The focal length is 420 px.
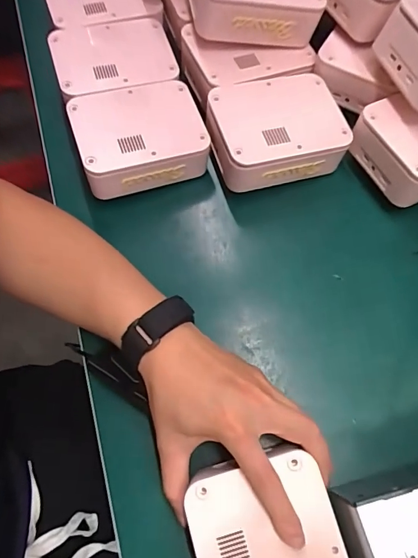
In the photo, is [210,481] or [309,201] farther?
[309,201]

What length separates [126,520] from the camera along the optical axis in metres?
0.36

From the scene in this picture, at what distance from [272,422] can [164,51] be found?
39.7 centimetres

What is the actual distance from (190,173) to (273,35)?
0.16 metres

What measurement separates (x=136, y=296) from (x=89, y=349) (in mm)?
69

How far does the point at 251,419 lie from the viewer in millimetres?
295

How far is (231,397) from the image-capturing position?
0.30m

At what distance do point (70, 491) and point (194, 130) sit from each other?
0.40m

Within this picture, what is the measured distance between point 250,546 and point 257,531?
0.034 feet

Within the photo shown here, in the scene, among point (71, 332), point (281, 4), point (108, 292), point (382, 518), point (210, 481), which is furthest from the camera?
point (71, 332)

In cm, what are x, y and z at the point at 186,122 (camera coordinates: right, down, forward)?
(-2.2, -15.8, 42.3)

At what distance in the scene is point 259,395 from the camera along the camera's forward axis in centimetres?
30.5

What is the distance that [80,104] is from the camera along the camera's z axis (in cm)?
42.5

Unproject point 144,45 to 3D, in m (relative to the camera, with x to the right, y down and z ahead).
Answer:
(-0.071, -0.254, 0.457)

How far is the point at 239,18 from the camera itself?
15.95 inches

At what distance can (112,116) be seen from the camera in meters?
0.42

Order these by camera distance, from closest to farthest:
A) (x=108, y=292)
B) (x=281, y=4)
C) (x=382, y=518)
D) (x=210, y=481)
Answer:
1. (x=382, y=518)
2. (x=210, y=481)
3. (x=108, y=292)
4. (x=281, y=4)

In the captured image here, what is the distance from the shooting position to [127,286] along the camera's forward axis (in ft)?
1.20

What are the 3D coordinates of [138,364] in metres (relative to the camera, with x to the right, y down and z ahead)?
(-0.055, 0.067, 0.328)

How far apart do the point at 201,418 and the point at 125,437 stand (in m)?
0.12

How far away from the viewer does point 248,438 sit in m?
0.29

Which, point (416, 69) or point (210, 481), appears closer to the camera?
point (210, 481)

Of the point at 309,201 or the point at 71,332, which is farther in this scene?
the point at 71,332
